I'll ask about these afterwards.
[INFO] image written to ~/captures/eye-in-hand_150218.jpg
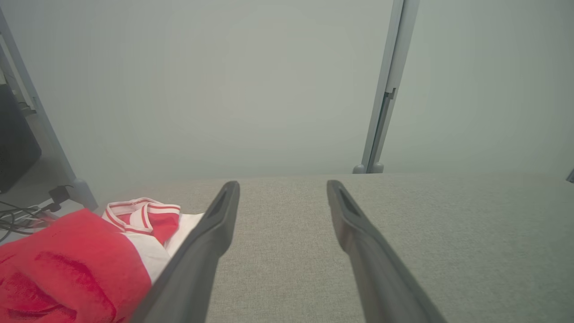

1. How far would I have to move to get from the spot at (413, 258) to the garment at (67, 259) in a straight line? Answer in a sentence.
A straight line from the spot at (413, 258) to the garment at (67, 259) would be 35 centimetres long.
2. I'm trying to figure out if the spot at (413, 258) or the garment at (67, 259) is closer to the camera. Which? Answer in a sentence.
In the depth comparison of the spot at (413, 258) and the garment at (67, 259), the closer one is the garment at (67, 259).
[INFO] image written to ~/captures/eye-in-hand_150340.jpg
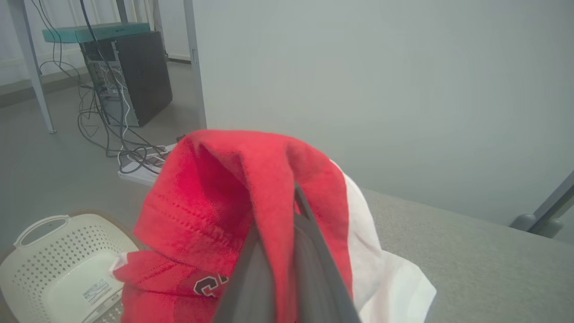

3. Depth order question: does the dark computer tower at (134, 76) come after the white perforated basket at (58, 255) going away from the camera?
Yes
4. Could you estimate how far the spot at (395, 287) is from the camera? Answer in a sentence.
In camera coordinates, the spot at (395, 287) has a depth of 21 centimetres.
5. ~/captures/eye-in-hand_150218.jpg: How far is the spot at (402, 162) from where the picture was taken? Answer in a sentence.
Looking through the camera, the spot at (402, 162) is about 80 centimetres away.
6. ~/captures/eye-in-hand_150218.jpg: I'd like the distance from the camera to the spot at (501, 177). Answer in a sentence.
The camera's distance to the spot at (501, 177) comes out to 48 centimetres.
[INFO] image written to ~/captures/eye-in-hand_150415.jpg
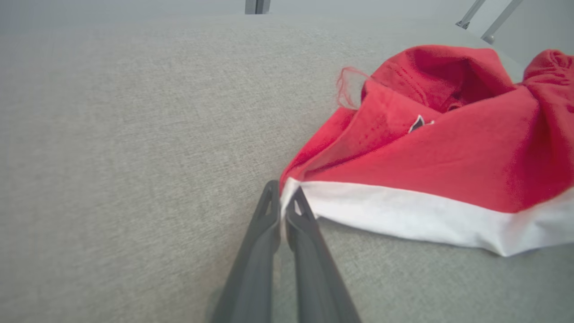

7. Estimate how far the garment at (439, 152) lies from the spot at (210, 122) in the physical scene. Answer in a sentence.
The segment joining the spot at (210, 122) and the garment at (439, 152) has a length of 14 centimetres.
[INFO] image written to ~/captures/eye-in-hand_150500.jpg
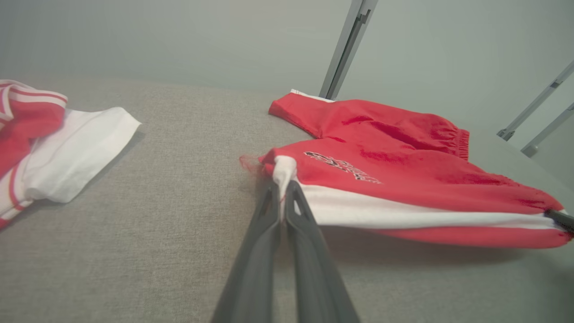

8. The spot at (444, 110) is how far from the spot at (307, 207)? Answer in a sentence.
The estimated distance from the spot at (444, 110) to the spot at (307, 207) is 102 centimetres.
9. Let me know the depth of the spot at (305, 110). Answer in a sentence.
The estimated depth of the spot at (305, 110) from the camera is 32 centimetres.
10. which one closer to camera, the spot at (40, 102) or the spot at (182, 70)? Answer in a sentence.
Between the spot at (40, 102) and the spot at (182, 70), the lens is nearest to the spot at (40, 102).
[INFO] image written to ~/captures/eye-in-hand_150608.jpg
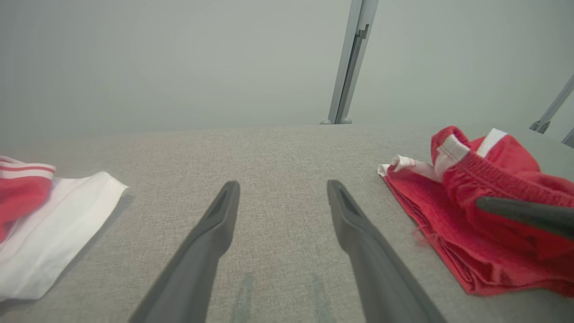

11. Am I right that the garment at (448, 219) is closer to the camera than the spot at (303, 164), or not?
Yes
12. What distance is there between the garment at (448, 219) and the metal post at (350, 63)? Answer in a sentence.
A straight line from the garment at (448, 219) to the metal post at (350, 63) would be 53 centimetres long.
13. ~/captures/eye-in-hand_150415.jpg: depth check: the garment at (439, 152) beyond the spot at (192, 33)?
No
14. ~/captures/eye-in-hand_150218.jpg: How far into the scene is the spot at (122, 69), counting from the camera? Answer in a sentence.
Seen from the camera, the spot at (122, 69) lies at a depth of 55 centimetres.
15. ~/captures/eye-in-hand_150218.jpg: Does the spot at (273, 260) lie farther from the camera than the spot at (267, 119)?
No
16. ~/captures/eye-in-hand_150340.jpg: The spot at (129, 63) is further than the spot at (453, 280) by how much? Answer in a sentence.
Depth-wise, the spot at (129, 63) exceeds the spot at (453, 280) by 84 centimetres.
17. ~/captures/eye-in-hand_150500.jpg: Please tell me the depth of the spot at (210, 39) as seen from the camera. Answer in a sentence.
Along the camera's viewing axis, the spot at (210, 39) is 53 centimetres out.
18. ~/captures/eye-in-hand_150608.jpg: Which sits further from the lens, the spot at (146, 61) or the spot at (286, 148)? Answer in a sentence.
As for the spot at (286, 148) and the spot at (146, 61), the farther away is the spot at (146, 61).
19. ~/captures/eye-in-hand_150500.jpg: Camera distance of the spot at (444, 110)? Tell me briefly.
The depth at the spot at (444, 110) is 87 centimetres.
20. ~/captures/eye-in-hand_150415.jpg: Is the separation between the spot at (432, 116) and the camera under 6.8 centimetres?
No
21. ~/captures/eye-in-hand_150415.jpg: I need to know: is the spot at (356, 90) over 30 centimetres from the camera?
No
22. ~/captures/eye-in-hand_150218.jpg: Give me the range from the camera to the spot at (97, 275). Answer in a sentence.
The spot at (97, 275) appears at a camera distance of 17 centimetres.
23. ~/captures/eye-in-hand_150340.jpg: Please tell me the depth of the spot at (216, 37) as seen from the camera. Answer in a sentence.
Relative to the camera, the spot at (216, 37) sits at a depth of 54 centimetres.
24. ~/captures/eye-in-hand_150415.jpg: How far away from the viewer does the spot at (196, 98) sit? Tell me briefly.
The spot at (196, 98) sits 15 centimetres from the camera.
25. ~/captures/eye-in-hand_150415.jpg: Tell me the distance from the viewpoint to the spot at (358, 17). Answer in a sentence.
The camera is separated from the spot at (358, 17) by 33 centimetres.
